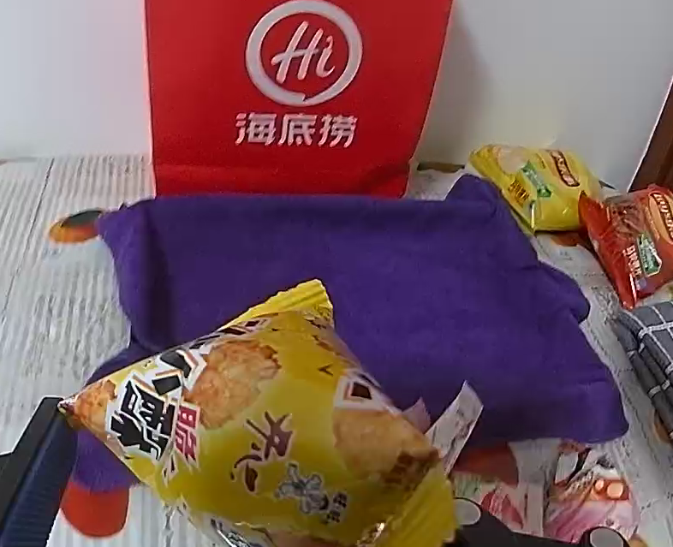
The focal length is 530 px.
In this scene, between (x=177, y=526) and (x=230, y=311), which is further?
(x=230, y=311)

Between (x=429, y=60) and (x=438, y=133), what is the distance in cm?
20.0

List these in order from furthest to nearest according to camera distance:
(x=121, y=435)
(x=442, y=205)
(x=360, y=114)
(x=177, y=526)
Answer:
(x=442, y=205)
(x=360, y=114)
(x=177, y=526)
(x=121, y=435)

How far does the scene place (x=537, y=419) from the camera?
332 millimetres

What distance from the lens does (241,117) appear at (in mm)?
385

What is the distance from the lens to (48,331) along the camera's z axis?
32.4cm

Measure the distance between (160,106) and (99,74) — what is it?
0.430ft

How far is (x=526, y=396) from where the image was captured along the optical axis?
32.8cm

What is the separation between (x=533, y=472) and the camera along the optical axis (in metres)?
0.325

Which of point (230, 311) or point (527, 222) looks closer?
point (230, 311)

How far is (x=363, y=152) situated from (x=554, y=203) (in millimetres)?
218

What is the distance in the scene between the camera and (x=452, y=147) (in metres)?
0.600

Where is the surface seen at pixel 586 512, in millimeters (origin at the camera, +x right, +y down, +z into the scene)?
(153, 133, 260)

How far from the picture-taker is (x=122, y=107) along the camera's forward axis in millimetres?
465

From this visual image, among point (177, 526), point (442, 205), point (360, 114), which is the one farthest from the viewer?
point (442, 205)

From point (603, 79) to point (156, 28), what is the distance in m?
0.552

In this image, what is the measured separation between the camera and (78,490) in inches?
9.94

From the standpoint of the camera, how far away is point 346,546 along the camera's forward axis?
0.076m

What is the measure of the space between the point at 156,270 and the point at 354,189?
0.189 m

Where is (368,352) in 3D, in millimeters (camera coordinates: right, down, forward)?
(24, 55, 369)

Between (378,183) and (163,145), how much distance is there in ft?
0.616

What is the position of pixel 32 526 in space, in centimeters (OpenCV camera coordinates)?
(-4.7, 4.3, 6.9)

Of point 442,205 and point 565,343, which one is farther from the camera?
point 442,205
